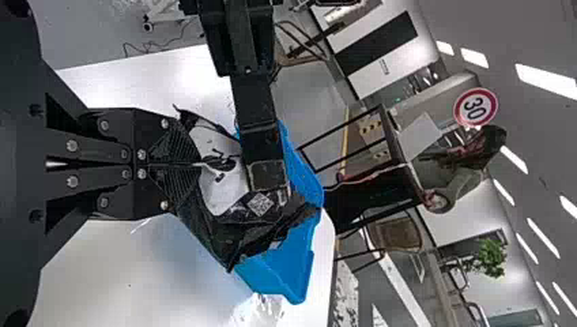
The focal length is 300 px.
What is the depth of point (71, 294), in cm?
25.4
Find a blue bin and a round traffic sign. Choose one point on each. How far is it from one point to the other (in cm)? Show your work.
Blue bin: at (287, 266), depth ≈ 48.6 cm
Round traffic sign: at (478, 104), depth ≈ 325.7 cm
Gap across the image ≈ 222.0 cm
Depth gap = 325.7 - 48.6 = 277.1 cm
Straight-line distance = sqrt(gap across the image^2 + depth gap^2) = sqrt(222.0^2 + 277.1^2) = 355.1 cm
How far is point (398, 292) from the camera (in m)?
3.879
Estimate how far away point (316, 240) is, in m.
0.721
